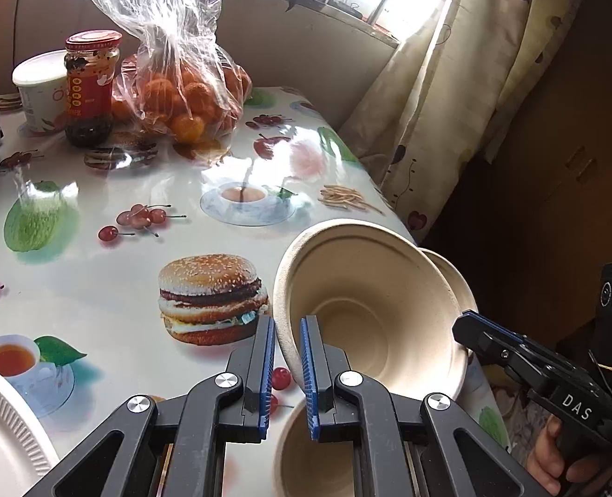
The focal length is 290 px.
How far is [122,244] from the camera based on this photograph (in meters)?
0.210

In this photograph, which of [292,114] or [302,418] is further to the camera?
[292,114]

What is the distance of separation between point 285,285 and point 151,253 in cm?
15.2

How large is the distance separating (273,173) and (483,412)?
1.360 ft

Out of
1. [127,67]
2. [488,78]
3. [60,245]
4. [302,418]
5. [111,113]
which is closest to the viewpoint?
[302,418]

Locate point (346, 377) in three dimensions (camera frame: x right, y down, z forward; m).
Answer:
(0.013, 0.039, 0.080)

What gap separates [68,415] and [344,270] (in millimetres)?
219

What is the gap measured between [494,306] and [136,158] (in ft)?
3.392

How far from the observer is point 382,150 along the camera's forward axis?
70.2cm

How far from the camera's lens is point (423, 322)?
0.177m

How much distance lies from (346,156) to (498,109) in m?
0.629

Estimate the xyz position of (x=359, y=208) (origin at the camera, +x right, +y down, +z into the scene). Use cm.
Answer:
(7.3, -5.4, 37.7)

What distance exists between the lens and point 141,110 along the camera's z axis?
276 millimetres

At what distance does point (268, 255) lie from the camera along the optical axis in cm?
27.6

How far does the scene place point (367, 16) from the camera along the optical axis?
504mm

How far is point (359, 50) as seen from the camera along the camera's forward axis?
0.558m

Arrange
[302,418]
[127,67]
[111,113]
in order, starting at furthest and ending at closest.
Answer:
[127,67], [111,113], [302,418]

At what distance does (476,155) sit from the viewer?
823 millimetres

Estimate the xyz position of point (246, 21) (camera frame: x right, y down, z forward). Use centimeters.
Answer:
(-10.5, -44.0, 41.4)

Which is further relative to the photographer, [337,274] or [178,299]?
[178,299]

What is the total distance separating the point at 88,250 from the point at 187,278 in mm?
95

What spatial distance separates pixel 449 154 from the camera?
487mm
